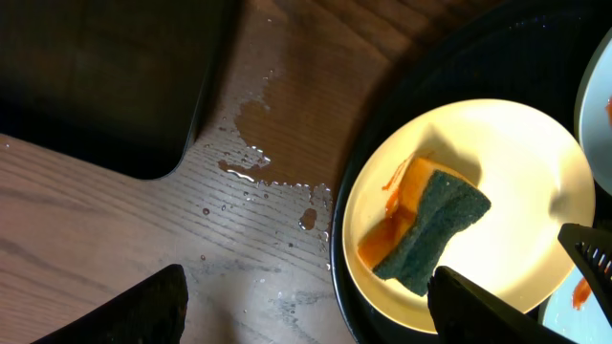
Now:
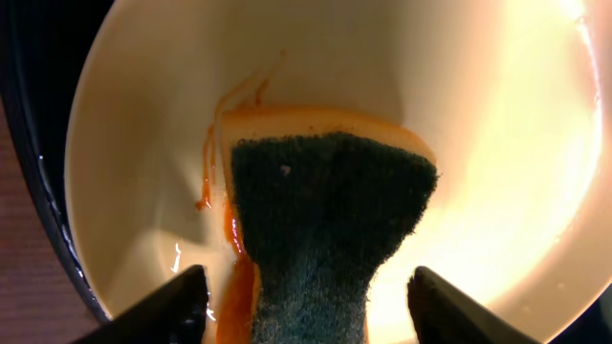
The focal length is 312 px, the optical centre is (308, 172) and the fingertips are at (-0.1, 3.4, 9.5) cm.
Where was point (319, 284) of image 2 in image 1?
[428, 233]
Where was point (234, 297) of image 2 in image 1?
[381, 233]
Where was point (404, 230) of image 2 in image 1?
[472, 220]
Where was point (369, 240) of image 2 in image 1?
[459, 220]
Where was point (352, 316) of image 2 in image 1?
[439, 248]
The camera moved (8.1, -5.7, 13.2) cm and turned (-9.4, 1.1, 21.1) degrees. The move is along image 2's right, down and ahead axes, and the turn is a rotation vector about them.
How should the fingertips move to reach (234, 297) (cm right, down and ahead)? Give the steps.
In image 1: (381, 233)
Lens distortion: small
Without the rotation = (381, 233) rotated by (9.4, -1.1, -21.1) degrees = (382, 153)
Disparity in x = 382 - 234 = 148 px
Pixels from centre = 382 - 308 = 74 px
Depth = (focal length * move right - pixels from centre * move ahead) / disparity = (312 * 8.1 - 74 * 13.2) / 148 = (2527.2 - 976.8) / 148 = 1550.4 / 148 = 10.5 cm
Right of the camera = (x - centre x) * depth / focal length = (234 - 308) * 10.5 / 312 = -2.5 cm
Down from the camera = (y - centre y) * depth / focal length = (297 - 172) * 10.5 / 312 = 4.2 cm
From the fingertips = (right, down, depth) - fingertips = (-2.5, 4.2, 10.5) - (-0.1, 3.4, 9.5) = (-2.4, 0.8, 1.0) cm
Would closing now pinch that exact spot? maybe
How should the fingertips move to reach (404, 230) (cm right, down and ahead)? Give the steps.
In image 1: (472, 220)
Lens distortion: small
Without the rotation = (472, 220) rotated by (9.4, -1.1, -21.1) degrees = (462, 109)
Disparity in y = 109 - 230 = -121 px
Pixels from centre = 109 - 172 = -63 px
Depth = (focal length * move down - pixels from centre * move ahead) / disparity = (312 * (-5.7) - (-63) * 13.2) / (-121) = (-1778.4 - (-831.6)) / (-121) = -946.8 / (-121) = 7.8 cm
Right of the camera = (x - centre x) * depth / focal length = (404 - 308) * 7.8 / 312 = 2.4 cm
Down from the camera = (y - centre y) * depth / focal length = (230 - 172) * 7.8 / 312 = 1.4 cm
From the fingertips = (right, down, depth) - fingertips = (2.4, 1.4, 7.8) - (-0.1, 3.4, 9.5) = (2.5, -2.0, -1.7) cm
Would closing now pinch that exact spot? no
